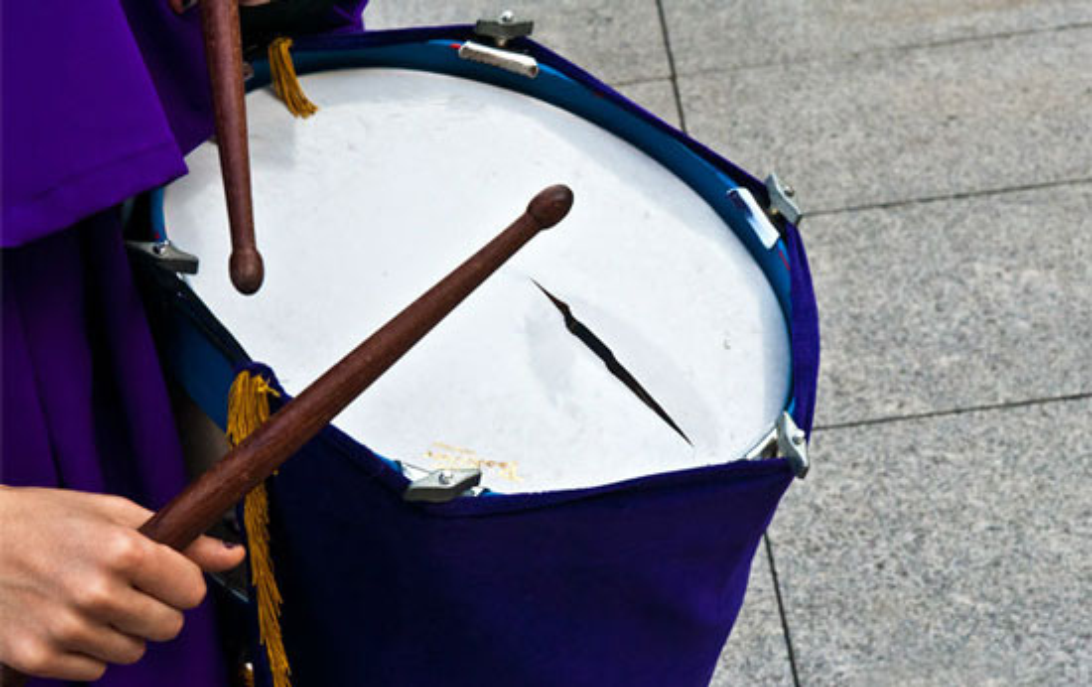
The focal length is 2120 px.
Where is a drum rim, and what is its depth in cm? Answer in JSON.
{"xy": [556, 68], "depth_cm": 132.6}
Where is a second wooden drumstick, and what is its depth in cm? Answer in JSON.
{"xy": [344, 382], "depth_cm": 105.5}
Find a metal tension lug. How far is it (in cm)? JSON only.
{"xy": [441, 485], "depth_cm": 109.8}
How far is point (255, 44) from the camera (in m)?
1.32
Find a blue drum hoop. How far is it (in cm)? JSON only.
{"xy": [562, 92], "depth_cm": 133.3}
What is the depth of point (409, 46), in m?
1.34
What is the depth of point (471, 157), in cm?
130.9
